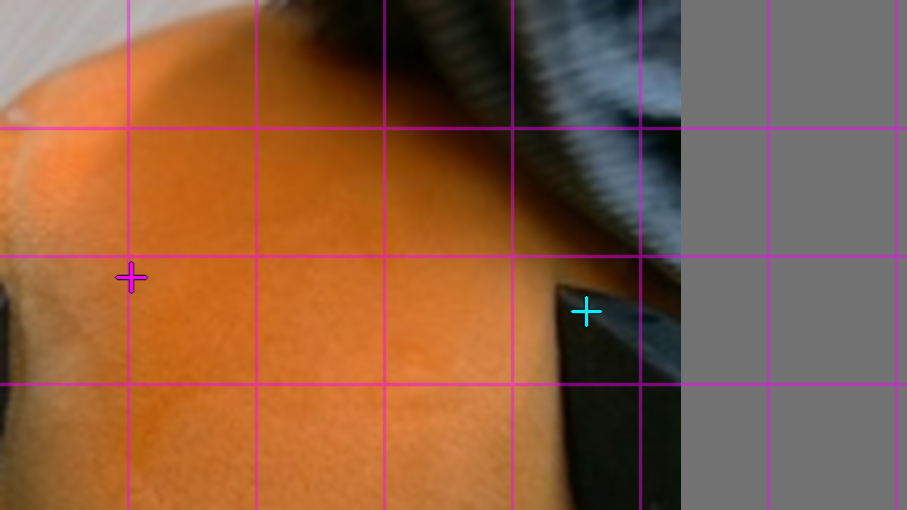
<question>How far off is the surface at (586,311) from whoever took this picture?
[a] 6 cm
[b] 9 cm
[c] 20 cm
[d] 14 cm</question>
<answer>[b]</answer>
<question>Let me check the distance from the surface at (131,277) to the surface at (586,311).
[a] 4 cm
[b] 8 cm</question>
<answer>[a]</answer>
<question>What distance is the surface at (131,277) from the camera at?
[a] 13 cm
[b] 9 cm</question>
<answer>[b]</answer>
